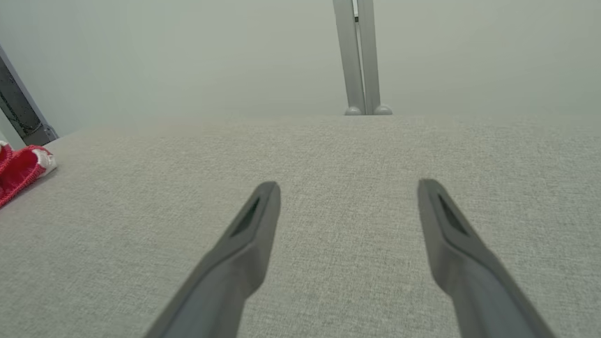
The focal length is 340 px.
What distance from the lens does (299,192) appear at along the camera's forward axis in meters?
0.301

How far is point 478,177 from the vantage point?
0.886 feet

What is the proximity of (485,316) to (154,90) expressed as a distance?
0.987m

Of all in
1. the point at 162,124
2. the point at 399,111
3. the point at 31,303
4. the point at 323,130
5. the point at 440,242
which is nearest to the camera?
the point at 440,242

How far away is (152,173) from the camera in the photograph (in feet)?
1.282

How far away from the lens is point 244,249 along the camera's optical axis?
8.4cm

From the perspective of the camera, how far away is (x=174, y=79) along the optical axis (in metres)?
0.887

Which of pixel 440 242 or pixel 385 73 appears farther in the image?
pixel 385 73

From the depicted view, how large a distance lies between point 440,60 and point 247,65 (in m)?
0.421

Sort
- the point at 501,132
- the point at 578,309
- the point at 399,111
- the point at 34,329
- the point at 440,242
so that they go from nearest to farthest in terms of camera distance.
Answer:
the point at 440,242 → the point at 578,309 → the point at 34,329 → the point at 501,132 → the point at 399,111

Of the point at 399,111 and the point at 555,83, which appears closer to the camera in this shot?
the point at 555,83

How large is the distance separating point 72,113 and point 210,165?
0.928 metres

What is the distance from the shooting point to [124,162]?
1.423 feet

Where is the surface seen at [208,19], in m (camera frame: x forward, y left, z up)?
(0.767, 0.199, 0.327)

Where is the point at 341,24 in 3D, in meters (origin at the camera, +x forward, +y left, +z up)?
(0.678, -0.083, 0.289)

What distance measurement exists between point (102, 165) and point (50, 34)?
73.1 centimetres

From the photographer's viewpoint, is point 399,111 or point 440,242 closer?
point 440,242

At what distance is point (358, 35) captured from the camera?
2.225ft

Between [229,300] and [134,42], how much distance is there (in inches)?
37.08

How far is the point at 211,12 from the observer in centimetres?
75.5

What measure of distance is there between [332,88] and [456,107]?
0.267m

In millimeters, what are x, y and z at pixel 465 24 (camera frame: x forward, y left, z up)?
(595, -300, 264)

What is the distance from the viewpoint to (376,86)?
0.726 meters
